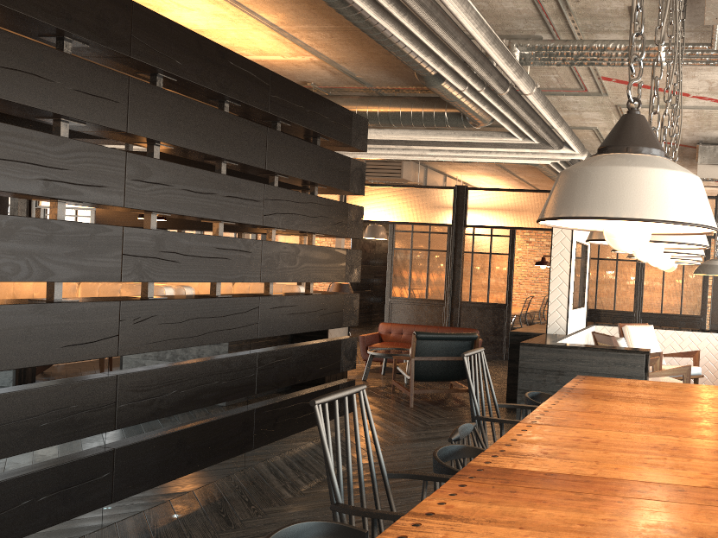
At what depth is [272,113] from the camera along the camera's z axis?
5.40 m

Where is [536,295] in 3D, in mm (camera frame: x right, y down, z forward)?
(3758, 568, 15276)

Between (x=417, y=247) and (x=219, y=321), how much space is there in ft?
25.5

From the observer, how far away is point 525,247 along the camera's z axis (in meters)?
15.4

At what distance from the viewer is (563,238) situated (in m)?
7.41

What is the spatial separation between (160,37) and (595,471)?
11.1ft

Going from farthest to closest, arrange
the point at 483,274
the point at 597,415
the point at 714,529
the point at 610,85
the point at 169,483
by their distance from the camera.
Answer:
the point at 483,274 → the point at 610,85 → the point at 169,483 → the point at 597,415 → the point at 714,529

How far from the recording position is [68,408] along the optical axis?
401 centimetres

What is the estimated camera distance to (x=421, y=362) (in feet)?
25.4

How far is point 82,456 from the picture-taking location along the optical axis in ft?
13.5

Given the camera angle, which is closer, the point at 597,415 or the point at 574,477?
the point at 574,477

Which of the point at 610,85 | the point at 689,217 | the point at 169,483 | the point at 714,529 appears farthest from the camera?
the point at 610,85

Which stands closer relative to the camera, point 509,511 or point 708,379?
point 509,511

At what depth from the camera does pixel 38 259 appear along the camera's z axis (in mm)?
3832

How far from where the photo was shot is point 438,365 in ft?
25.5

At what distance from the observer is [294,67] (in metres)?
6.64

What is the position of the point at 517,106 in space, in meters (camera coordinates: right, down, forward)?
(1.15, -1.22, 5.34)

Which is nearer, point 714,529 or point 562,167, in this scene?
point 714,529

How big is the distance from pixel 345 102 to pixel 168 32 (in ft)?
8.73

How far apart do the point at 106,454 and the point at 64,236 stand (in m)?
1.15

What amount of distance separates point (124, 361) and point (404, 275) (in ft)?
27.7

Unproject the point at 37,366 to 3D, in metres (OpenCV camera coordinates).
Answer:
(-1.39, 0.45, 3.85)

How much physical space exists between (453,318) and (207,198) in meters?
6.77
